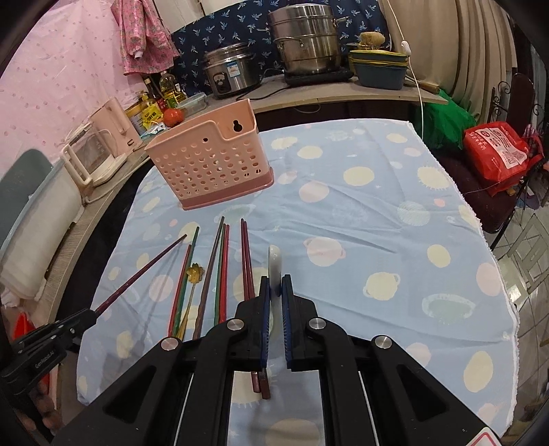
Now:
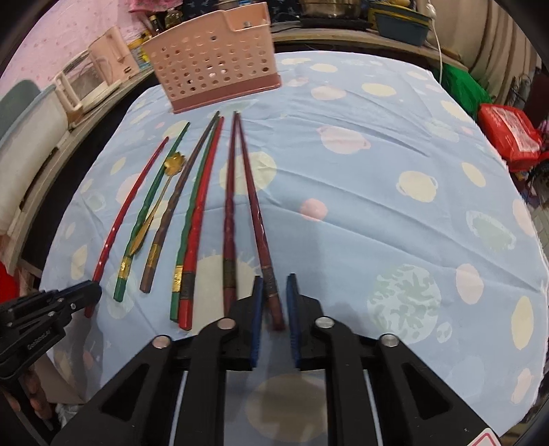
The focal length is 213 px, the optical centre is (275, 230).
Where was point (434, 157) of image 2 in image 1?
[401, 251]
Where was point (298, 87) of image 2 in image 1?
[288, 185]
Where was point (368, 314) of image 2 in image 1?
hidden
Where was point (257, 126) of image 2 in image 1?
[256, 239]
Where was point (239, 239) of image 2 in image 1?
hidden
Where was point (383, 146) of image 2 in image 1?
[356, 252]
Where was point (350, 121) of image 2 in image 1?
[331, 227]
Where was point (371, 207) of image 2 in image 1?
[342, 312]
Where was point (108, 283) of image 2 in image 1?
hidden
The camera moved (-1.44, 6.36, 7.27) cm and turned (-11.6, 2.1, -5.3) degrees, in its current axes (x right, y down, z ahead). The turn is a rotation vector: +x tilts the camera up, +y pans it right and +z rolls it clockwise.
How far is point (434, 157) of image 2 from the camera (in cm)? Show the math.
In image 1: (401, 251)
Lens distortion: too large to triangulate
Depth ≈ 15.5 cm
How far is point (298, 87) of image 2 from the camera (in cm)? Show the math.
In image 1: (288, 185)
Lens distortion: too large to triangulate
Depth ≈ 25.2 cm
